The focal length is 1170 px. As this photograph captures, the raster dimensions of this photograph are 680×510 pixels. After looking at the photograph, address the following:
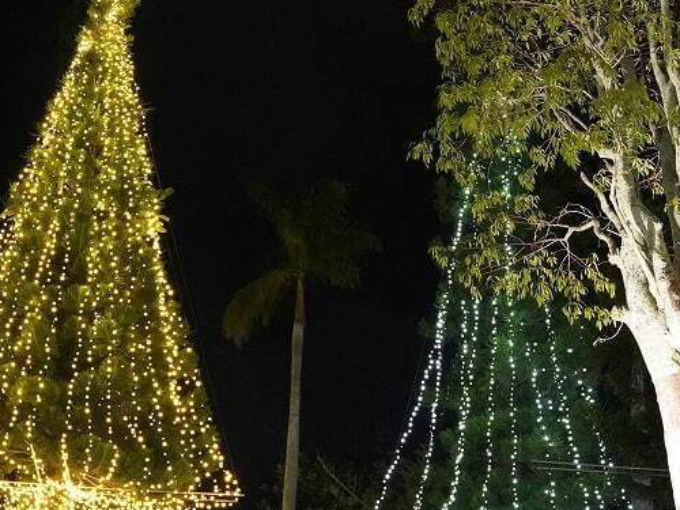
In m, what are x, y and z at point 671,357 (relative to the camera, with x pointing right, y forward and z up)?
(3.31, 12.17, -1.05)

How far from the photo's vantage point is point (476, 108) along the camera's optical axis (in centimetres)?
1266

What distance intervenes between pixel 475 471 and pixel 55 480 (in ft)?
27.8

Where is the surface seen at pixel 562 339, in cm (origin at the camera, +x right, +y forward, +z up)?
(362, 1969, -142)

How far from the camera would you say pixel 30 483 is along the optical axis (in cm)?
1288

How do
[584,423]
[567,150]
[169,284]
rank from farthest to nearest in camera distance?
[584,423], [169,284], [567,150]

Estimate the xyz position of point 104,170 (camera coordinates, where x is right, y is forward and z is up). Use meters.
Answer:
(-2.94, 14.48, 1.05)

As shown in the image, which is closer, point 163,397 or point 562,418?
point 163,397

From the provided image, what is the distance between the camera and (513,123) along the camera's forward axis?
12.5m

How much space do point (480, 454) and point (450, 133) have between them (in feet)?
26.1

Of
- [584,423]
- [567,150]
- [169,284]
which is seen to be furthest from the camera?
[584,423]

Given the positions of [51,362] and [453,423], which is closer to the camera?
[51,362]

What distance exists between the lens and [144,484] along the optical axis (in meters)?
13.3

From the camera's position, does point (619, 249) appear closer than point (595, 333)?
Yes

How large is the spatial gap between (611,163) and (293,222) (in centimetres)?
1125

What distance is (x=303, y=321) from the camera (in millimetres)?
24111

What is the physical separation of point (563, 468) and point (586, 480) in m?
0.85

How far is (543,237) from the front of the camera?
44.9 ft

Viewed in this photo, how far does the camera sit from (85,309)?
44.8 ft

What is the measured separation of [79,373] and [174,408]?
3.99 feet

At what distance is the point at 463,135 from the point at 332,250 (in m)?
11.1

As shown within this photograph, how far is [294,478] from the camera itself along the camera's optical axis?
21845 mm

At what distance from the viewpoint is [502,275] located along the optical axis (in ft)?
43.5
